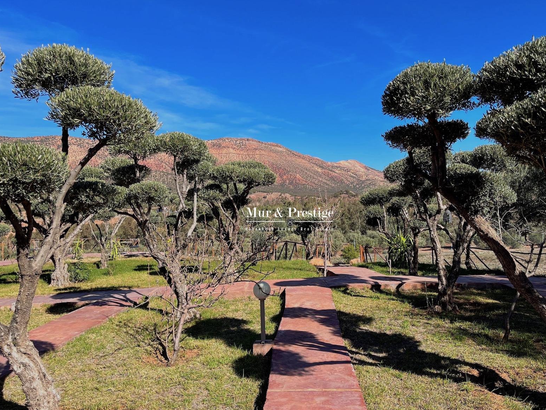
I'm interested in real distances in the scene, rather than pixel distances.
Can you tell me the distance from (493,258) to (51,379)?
66.6 feet

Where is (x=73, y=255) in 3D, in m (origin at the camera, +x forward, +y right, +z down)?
(23.36, -11.51, 2.96)

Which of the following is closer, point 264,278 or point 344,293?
point 344,293

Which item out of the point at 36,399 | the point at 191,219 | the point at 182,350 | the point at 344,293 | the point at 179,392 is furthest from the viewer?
the point at 191,219

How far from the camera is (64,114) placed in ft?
13.7

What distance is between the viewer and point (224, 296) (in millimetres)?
10132

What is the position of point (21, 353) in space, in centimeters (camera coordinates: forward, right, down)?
(367, -230, 136)

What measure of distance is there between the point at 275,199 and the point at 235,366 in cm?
4975

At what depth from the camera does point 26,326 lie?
11.9ft

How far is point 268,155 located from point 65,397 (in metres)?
70.7

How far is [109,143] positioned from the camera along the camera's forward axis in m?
4.56

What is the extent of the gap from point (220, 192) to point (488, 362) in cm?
1456

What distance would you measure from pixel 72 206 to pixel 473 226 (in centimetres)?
650

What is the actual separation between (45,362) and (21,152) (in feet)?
12.0

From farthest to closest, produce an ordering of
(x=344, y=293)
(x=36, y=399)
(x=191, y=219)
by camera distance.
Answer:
(x=191, y=219), (x=344, y=293), (x=36, y=399)

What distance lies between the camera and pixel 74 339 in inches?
272

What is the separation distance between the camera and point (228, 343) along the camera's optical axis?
650 cm

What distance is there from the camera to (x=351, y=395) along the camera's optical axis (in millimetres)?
4021

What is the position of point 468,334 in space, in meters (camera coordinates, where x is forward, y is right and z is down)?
(6.46, 3.29, 2.18)

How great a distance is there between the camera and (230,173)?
1535cm

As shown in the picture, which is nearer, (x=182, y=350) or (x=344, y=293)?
(x=182, y=350)

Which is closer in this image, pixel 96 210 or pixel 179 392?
pixel 179 392

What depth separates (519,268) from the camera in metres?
4.27
